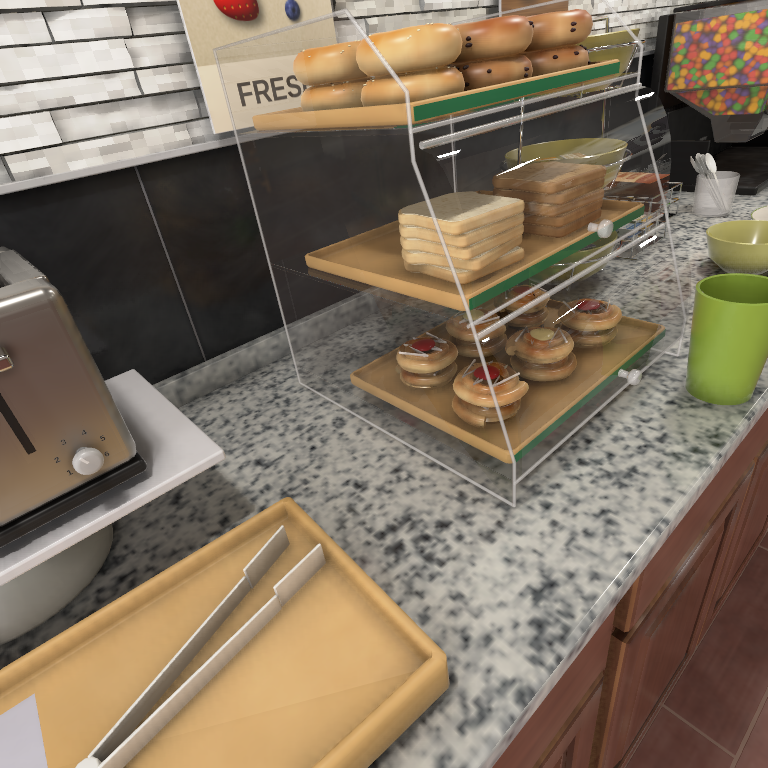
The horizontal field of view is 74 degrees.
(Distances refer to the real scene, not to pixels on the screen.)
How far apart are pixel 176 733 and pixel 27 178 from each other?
58.9cm

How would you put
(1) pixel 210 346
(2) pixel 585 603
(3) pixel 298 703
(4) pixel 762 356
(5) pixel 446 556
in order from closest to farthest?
1. (3) pixel 298 703
2. (2) pixel 585 603
3. (5) pixel 446 556
4. (4) pixel 762 356
5. (1) pixel 210 346

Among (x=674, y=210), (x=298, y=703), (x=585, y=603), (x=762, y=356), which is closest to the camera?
(x=298, y=703)

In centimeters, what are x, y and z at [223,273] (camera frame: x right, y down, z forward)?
(-24.6, -16.9, 78.1)

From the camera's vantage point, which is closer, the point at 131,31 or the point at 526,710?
the point at 526,710

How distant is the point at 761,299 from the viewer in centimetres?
60.0

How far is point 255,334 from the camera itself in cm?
85.2

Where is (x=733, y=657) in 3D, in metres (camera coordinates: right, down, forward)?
(0.845, 0.661, 1.233)

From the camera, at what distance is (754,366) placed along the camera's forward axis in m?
0.583

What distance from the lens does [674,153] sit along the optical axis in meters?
1.385

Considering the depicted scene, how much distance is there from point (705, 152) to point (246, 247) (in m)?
1.246

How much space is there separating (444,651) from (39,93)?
70.6 cm

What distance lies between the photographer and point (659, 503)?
1.651ft

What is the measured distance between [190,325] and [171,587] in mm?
424

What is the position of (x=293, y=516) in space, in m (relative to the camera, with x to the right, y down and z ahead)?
(-0.091, 0.133, 0.510)

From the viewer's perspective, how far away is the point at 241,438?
0.692m

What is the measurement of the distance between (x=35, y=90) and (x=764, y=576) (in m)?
1.861

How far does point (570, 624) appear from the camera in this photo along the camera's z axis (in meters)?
0.411

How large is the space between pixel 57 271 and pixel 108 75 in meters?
0.241

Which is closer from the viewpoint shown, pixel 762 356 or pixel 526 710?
pixel 526 710

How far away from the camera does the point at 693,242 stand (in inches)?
42.59

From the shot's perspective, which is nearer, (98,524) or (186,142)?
(98,524)

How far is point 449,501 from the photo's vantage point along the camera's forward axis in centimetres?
54.3
